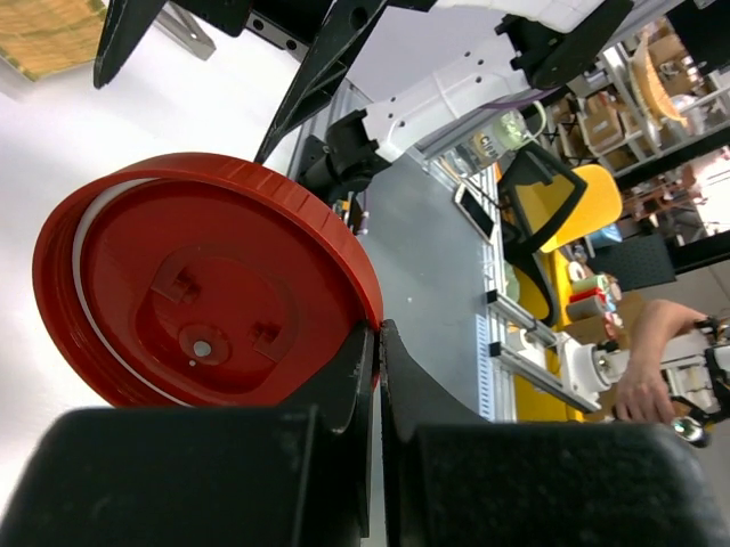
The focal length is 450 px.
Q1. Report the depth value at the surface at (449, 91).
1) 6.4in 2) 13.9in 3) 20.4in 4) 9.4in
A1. 3

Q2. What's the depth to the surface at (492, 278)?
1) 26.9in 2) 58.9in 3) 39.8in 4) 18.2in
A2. 3

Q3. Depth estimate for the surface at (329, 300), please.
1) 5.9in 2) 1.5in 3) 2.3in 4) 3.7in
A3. 1

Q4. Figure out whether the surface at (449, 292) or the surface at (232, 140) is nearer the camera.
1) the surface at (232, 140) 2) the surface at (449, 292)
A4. 1

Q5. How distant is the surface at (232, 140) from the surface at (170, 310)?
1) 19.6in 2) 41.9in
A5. 1

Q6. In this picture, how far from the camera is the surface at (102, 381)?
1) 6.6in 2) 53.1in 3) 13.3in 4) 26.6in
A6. 1

